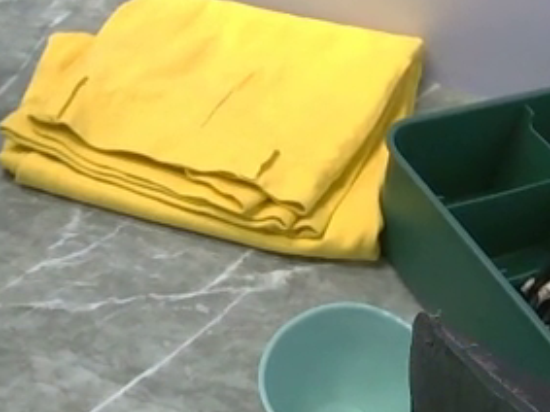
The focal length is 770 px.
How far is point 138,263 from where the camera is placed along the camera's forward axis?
0.49 meters

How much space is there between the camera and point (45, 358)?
0.43 metres

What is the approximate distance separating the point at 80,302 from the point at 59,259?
0.126ft

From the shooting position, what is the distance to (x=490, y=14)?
628 millimetres

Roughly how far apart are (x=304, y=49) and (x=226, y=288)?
242 millimetres

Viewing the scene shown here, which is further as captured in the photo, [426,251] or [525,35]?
[525,35]

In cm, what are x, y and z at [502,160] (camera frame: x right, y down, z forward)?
(15.6, -3.1, 54.5)

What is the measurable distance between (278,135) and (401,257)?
12.3cm

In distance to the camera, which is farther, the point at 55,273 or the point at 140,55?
the point at 140,55

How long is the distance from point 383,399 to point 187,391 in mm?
108

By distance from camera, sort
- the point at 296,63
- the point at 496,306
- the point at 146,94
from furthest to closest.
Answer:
the point at 296,63, the point at 146,94, the point at 496,306

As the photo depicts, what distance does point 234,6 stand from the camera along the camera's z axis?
673mm

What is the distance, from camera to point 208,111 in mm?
555

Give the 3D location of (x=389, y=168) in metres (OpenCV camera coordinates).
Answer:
(0.069, -0.023, 0.475)

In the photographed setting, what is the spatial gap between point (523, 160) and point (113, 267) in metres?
0.28

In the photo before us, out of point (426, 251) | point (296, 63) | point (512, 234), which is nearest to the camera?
point (426, 251)

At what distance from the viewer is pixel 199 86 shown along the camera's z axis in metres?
0.58

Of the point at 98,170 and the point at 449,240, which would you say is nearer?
the point at 449,240

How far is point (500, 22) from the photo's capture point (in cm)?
62.9

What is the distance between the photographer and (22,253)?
481 mm

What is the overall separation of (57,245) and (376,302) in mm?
208

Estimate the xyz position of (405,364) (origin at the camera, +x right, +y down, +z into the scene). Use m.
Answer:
(0.067, 0.082, 0.399)

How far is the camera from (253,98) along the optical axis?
1.894ft
